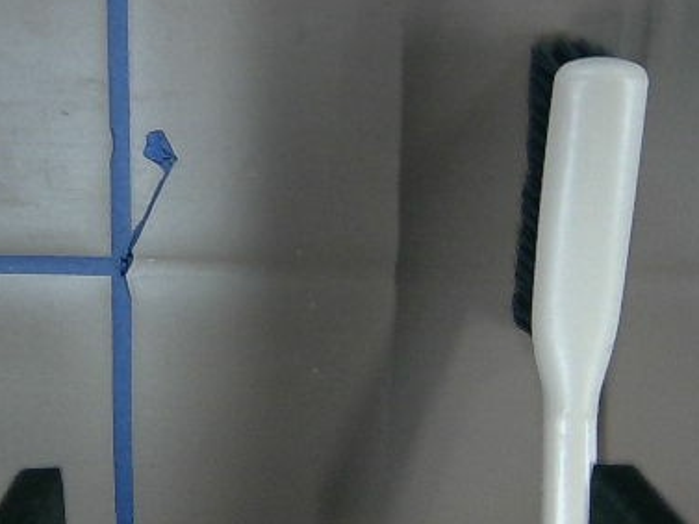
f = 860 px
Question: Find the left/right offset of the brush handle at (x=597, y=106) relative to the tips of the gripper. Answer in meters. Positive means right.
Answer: 0.123

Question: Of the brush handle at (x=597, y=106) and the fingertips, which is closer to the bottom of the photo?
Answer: the fingertips

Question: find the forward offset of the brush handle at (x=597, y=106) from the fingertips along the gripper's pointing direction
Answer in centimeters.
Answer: 20.5

